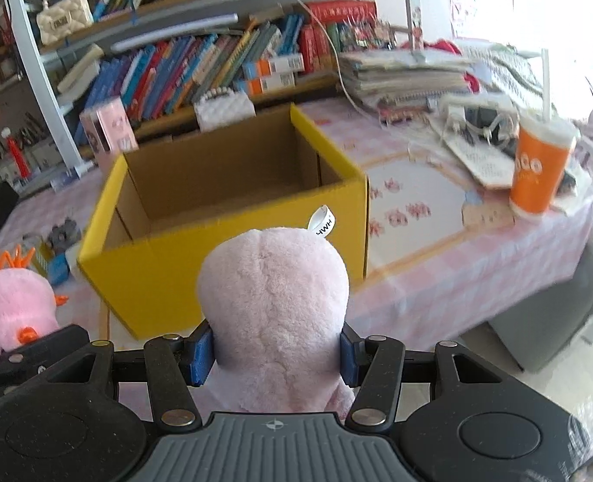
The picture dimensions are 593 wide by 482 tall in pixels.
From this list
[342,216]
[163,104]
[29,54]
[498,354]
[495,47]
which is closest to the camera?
[342,216]

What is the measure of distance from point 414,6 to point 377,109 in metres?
0.381

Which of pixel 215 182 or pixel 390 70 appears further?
pixel 390 70

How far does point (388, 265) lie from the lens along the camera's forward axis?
33.5cm

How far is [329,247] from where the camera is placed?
5.31 inches

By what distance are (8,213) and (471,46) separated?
5.772ft

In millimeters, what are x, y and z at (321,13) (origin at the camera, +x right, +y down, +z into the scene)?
(80, -616, 724)

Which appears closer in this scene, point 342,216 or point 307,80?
point 342,216

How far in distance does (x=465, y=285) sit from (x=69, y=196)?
73.6 cm

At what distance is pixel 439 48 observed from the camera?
754 mm

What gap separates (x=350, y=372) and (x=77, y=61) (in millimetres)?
1049

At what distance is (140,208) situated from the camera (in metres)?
0.410

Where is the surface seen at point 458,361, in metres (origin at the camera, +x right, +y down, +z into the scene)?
(0.047, 0.034, 0.080)

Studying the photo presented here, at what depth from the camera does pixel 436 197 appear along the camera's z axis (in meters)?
0.415

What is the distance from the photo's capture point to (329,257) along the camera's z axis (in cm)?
12.9

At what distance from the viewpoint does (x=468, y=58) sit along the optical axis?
1.888 ft

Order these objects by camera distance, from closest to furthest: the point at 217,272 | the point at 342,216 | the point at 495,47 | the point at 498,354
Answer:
the point at 217,272
the point at 342,216
the point at 498,354
the point at 495,47

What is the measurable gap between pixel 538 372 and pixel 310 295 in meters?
1.207

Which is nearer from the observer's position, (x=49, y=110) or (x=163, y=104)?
(x=49, y=110)

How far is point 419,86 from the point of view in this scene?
600mm

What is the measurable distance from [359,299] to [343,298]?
0.194 m

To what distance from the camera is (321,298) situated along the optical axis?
0.378 ft

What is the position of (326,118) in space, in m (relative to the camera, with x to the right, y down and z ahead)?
(0.067, -0.262, 0.662)
